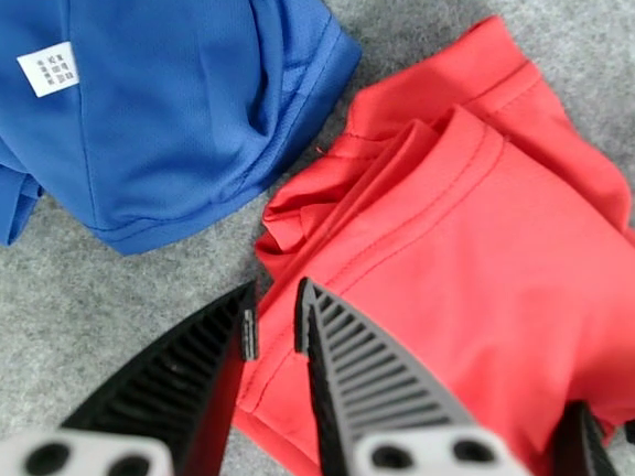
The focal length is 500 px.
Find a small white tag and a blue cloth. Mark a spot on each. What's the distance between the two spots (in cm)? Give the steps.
Small white tag: pixel (47, 67), depth ≈ 15.6 cm
Blue cloth: pixel (214, 66), depth ≈ 16.1 cm
Difference across the image ≈ 5.1 cm
Depth difference = 16.1 - 15.6 = 0.5 cm
Total distance = √(difference across the image² + depth difference²) = √(5.1² + 0.5²) = 5.1 cm
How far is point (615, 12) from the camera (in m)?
0.17
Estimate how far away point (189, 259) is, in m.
0.19
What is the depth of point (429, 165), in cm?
14.9
